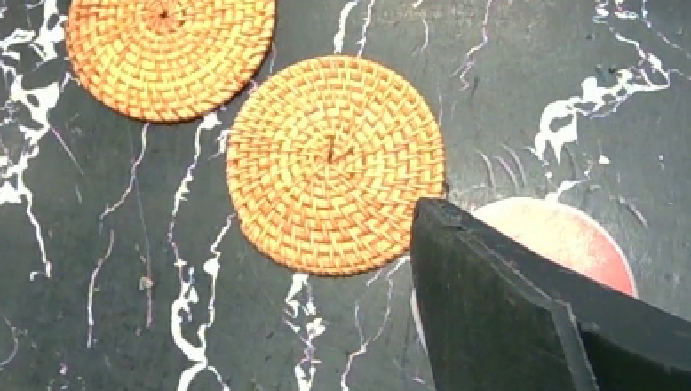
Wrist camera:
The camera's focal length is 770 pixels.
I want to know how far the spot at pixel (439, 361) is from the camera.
5.5 inches
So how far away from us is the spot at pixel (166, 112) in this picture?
14.0 inches
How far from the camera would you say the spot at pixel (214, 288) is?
13.6 inches
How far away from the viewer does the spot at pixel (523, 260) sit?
4.5 inches
